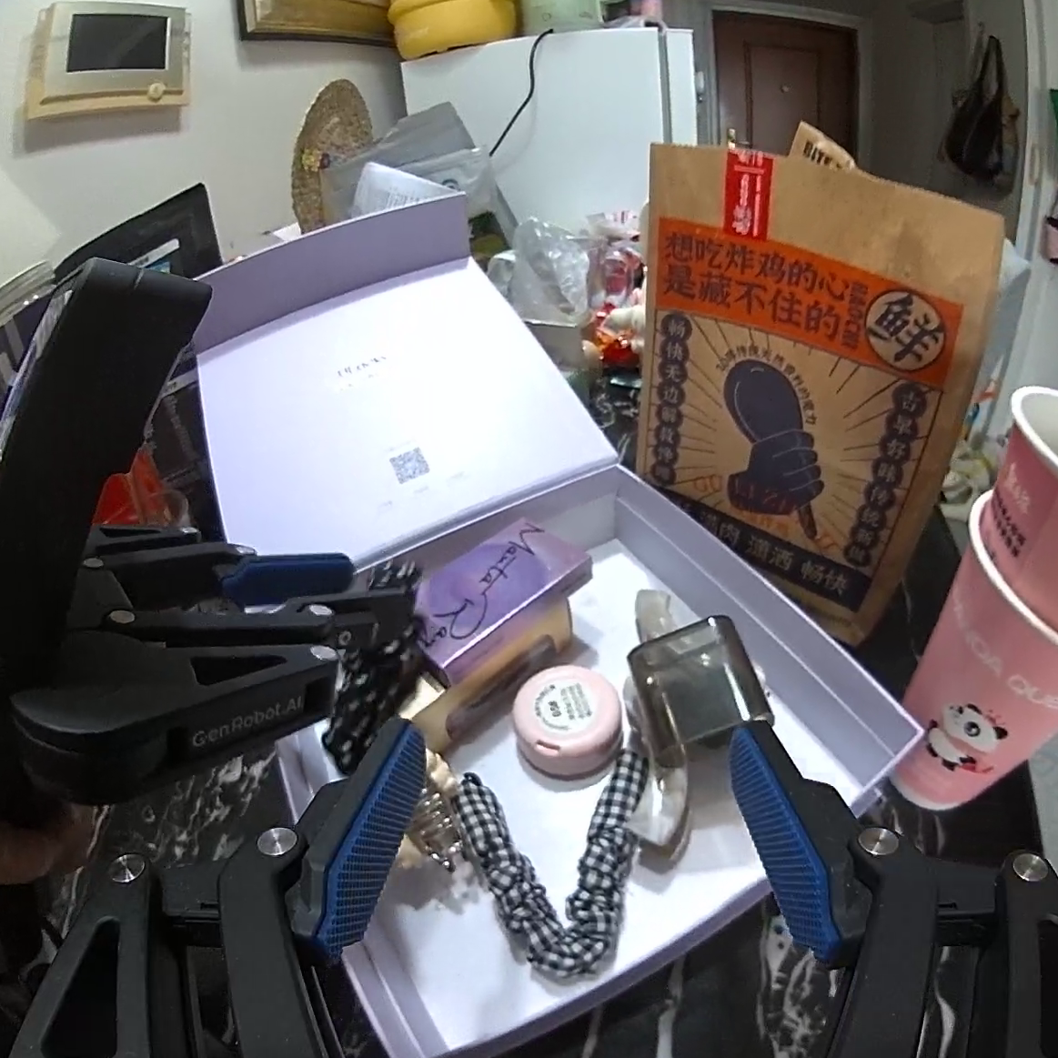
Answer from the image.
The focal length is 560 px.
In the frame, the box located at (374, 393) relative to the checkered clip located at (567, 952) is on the left.
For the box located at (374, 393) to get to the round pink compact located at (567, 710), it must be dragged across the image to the right.
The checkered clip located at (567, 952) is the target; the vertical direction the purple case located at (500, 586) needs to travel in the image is down.
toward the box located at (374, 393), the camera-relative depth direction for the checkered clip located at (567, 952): farther
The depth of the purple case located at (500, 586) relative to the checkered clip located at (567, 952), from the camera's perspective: farther.
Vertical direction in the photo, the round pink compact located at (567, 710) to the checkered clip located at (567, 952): down.
